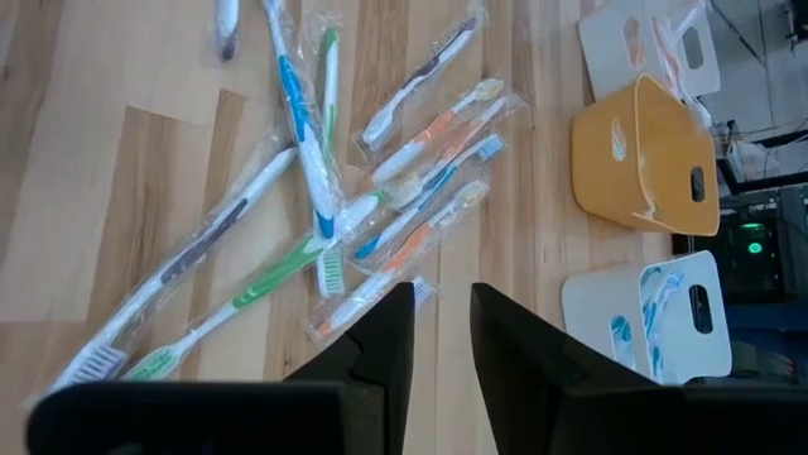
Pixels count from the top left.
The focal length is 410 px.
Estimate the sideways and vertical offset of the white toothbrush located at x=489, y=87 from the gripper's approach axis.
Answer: The alignment correction needed for the white toothbrush located at x=489, y=87 in the end effector's frame is 6.6 centimetres right and 4.5 centimetres up.
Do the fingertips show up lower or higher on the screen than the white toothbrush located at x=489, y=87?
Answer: The fingertips are lower in the photo.
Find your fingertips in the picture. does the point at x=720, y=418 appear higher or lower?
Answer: The point at x=720, y=418 is lower in the picture.
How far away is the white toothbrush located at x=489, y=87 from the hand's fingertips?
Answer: About 30.7 centimetres from the white toothbrush located at x=489, y=87.
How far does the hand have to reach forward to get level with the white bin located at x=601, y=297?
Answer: Around 24.0 centimetres to go.
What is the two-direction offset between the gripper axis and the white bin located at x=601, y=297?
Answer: In gripper coordinates, pointing the fingers straight at the white bin located at x=601, y=297 calls for a shift of 17.4 centimetres right and 13.9 centimetres down.
